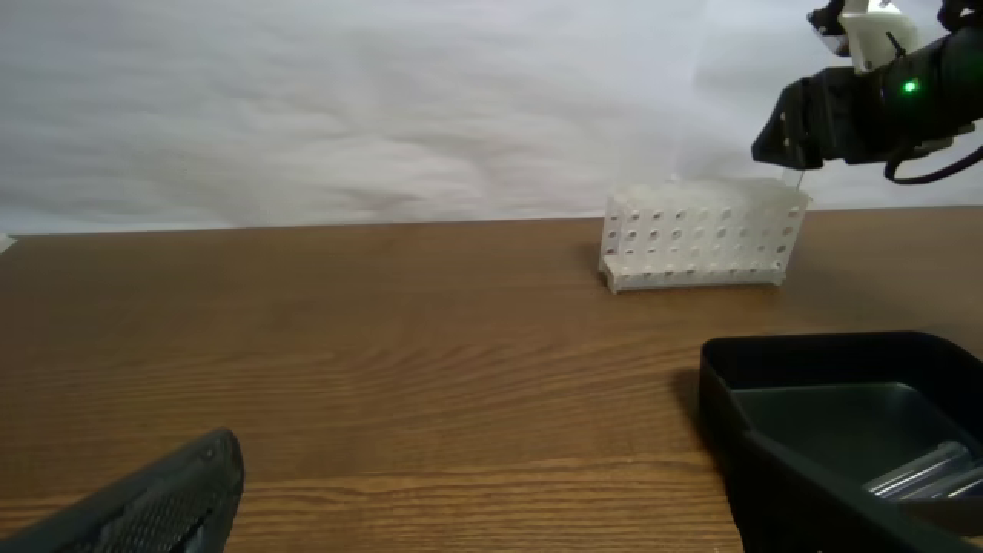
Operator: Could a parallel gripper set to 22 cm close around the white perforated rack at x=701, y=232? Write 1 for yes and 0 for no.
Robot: 1
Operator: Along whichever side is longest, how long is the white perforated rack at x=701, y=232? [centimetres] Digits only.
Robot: 18
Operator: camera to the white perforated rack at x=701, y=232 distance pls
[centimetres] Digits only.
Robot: 46
